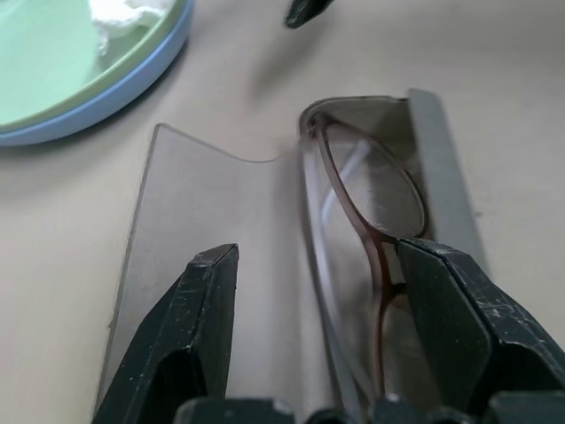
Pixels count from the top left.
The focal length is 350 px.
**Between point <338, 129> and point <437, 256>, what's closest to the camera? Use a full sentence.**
In this photo, of point <338, 129> and point <437, 256>, the one closer to the camera is point <437, 256>.

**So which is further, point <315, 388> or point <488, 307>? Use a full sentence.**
Seen from the camera, of point <315, 388> and point <488, 307> the further one is point <315, 388>.

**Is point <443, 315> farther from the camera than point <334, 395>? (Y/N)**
N

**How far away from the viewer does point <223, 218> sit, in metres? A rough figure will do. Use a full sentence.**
Point <223, 218> sits 0.15 m from the camera.

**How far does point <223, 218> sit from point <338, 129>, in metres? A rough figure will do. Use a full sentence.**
distance from point <338, 129> to point <223, 218> is roughly 0.07 m

